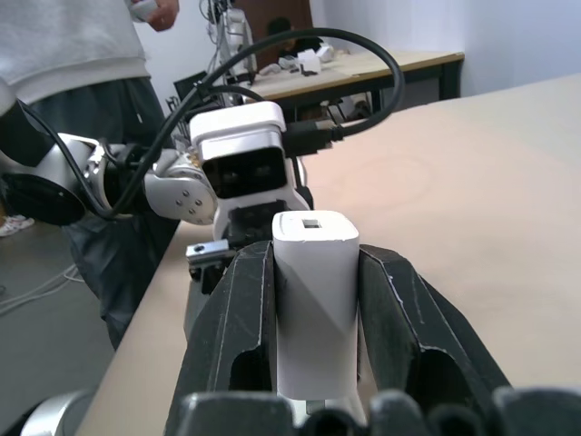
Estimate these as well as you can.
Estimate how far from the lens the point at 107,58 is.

Around 82.9 centimeters.

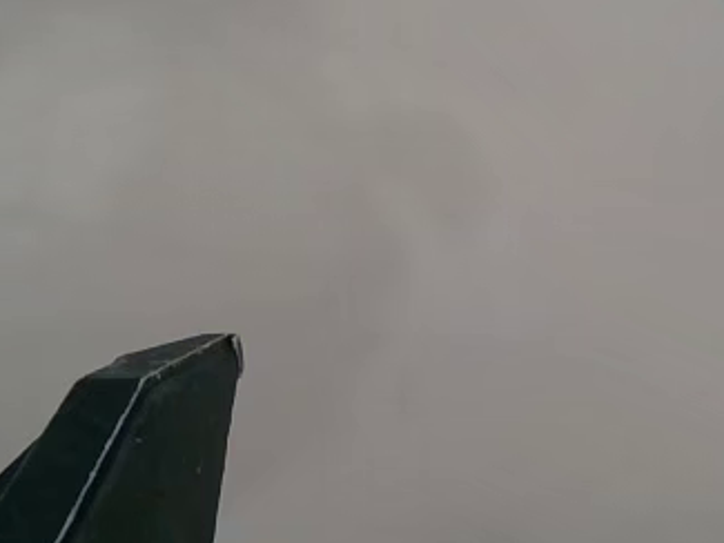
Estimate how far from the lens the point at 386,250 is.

Around 26.2 centimeters.

